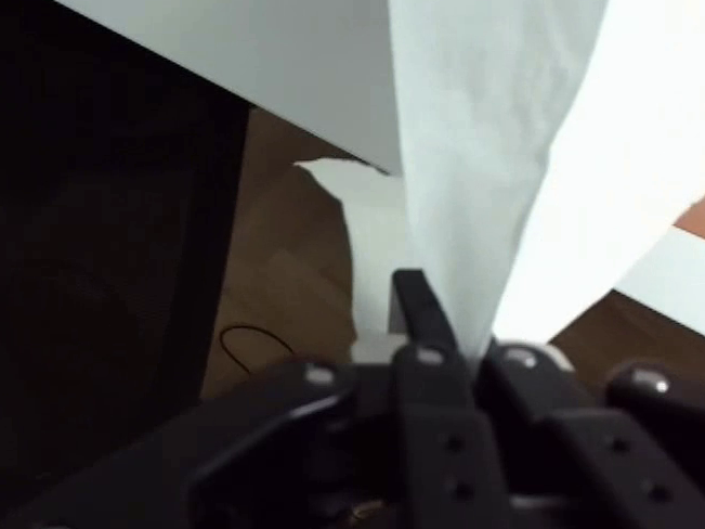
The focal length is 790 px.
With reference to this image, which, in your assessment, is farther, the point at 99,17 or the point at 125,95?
the point at 125,95

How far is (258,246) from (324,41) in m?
1.178

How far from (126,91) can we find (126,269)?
0.542 feet

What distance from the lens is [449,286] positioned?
6.17 inches

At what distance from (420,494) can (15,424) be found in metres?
0.507

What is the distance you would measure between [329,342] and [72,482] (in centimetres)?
171.3

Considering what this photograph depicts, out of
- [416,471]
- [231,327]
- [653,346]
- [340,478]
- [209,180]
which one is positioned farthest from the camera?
[231,327]

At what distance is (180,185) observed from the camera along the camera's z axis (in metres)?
0.619

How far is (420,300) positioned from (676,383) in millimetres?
48

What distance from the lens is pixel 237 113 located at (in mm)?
631

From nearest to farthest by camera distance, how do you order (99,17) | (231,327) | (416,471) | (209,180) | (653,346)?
(416,471) < (99,17) < (209,180) < (653,346) < (231,327)

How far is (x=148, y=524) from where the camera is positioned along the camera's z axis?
89mm

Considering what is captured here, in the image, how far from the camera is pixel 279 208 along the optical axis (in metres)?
1.607

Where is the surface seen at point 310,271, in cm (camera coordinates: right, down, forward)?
(-9.1, 1.4, 168.0)

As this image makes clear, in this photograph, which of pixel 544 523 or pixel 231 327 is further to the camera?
pixel 231 327

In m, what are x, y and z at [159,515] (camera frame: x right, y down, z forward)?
(-0.022, 0.029, 0.090)

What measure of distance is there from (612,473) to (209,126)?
0.572m

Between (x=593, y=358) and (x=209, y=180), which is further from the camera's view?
(x=593, y=358)

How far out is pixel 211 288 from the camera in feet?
1.905

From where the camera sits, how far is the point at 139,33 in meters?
0.539

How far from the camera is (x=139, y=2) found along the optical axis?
52.4 centimetres

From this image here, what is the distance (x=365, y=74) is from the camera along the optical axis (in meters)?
0.523

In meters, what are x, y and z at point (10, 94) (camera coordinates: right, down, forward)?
(-0.295, -0.146, 0.659)
